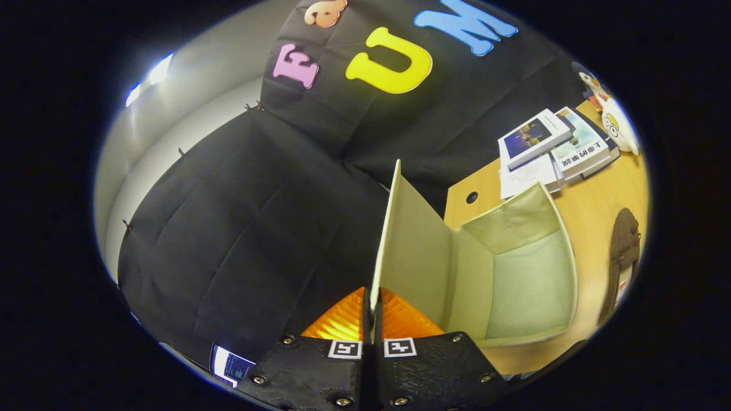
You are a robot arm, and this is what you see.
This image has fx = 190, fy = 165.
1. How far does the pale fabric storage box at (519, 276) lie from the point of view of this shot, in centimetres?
27
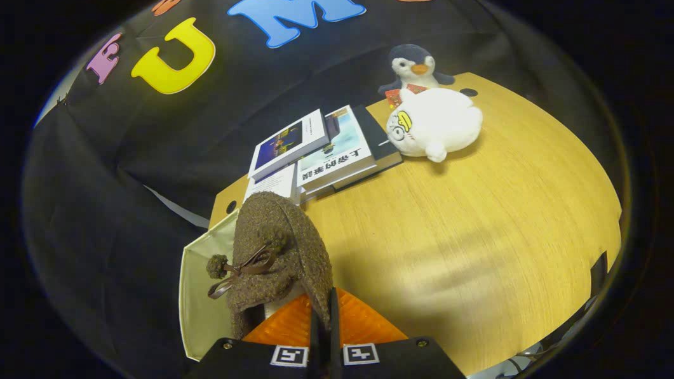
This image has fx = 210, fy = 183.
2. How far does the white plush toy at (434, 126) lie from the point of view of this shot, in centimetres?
33
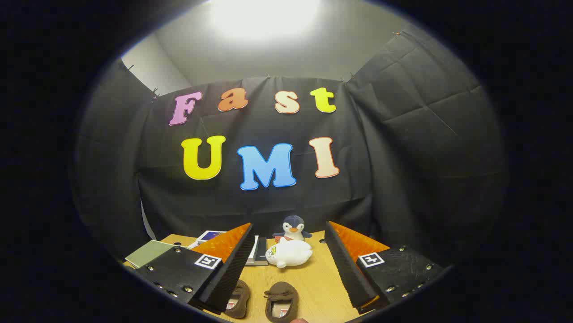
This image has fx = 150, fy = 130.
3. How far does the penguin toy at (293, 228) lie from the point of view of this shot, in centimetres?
60
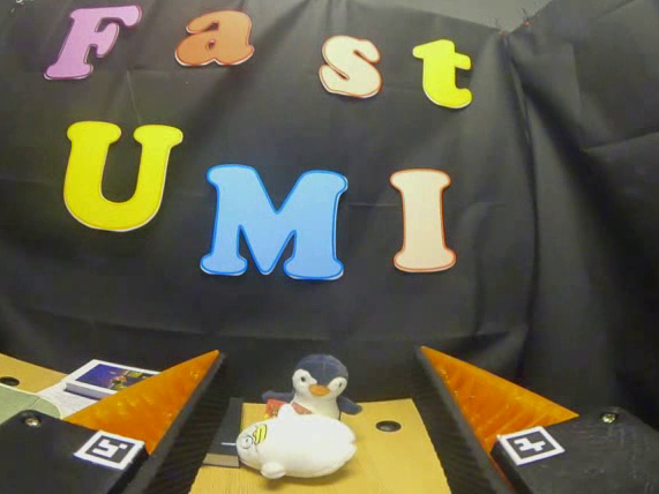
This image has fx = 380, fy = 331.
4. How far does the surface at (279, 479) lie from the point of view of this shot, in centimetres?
52
